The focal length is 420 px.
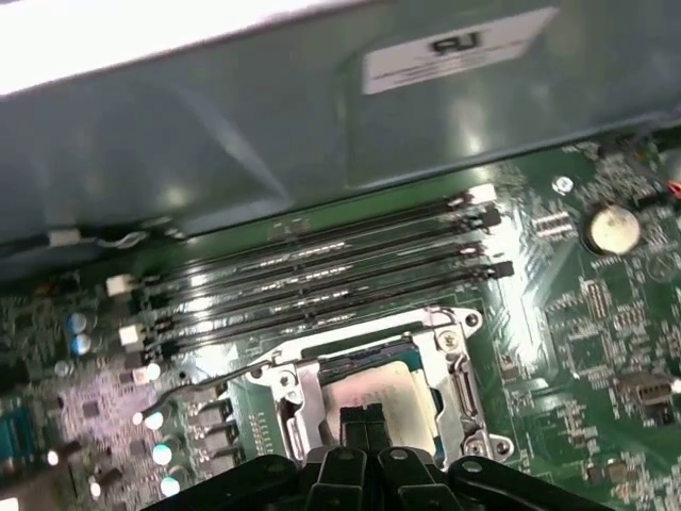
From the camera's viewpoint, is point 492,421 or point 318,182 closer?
point 318,182

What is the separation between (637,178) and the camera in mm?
179

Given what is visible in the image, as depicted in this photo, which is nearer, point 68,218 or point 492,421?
point 68,218

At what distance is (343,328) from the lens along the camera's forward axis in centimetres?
17.9

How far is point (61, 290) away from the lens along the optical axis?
183mm

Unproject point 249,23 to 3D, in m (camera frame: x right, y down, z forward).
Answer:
(-0.011, -0.030, 0.053)

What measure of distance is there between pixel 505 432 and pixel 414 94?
15.3 cm

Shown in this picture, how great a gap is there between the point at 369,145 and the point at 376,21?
6.0 centimetres

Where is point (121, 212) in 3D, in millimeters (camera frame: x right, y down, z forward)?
(-69, -15, 133)

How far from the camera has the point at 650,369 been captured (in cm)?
17.8

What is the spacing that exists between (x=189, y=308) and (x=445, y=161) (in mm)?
122

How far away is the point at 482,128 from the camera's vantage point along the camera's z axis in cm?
12.7

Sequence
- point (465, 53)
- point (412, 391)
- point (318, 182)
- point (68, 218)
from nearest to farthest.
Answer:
1. point (465, 53)
2. point (68, 218)
3. point (318, 182)
4. point (412, 391)

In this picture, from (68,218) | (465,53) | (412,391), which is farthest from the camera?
(412,391)

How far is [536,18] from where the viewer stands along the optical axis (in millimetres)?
66

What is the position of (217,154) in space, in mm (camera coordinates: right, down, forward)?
(-28, -24, 98)

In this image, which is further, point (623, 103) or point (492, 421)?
point (492, 421)

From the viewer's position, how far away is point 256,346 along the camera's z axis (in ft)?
0.593

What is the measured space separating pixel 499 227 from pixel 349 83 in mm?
120

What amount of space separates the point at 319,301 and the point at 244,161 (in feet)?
0.282

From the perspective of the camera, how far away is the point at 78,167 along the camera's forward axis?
0.088m

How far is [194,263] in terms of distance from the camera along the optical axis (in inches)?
7.10

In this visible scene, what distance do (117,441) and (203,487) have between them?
0.384 feet
